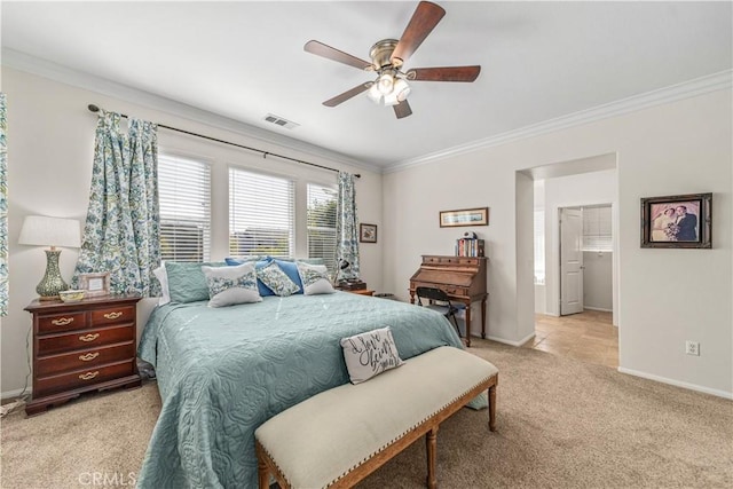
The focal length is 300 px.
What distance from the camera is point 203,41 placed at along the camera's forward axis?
211 centimetres

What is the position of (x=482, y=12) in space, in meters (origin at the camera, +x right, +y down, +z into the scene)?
(0.71, -1.42, 1.80)

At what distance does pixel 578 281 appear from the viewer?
5594mm

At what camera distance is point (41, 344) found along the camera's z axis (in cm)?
211

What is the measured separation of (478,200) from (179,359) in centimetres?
377

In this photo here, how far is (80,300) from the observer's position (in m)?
2.29

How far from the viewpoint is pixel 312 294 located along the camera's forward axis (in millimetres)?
3164

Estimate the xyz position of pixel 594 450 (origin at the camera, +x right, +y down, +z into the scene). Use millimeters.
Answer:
(1376, 1241, 1779)

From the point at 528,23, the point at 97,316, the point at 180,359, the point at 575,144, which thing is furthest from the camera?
the point at 575,144

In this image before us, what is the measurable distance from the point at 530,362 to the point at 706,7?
3.01 metres

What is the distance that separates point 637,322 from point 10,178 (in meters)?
5.56

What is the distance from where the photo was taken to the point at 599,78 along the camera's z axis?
2521 mm

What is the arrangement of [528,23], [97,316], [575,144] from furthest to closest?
1. [575,144]
2. [97,316]
3. [528,23]

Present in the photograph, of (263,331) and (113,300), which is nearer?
(263,331)

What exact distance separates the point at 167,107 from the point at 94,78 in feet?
1.81

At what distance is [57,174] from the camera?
2486 mm

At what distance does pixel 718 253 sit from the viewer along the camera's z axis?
2482mm

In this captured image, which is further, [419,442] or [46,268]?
[46,268]

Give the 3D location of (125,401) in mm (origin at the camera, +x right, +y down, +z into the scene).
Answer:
(-1855, 1207, 2273)

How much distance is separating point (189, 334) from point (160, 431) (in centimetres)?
56

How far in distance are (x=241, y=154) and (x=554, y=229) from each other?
17.3 feet

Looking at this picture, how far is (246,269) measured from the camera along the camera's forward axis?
286 cm

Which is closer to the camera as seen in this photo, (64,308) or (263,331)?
(263,331)
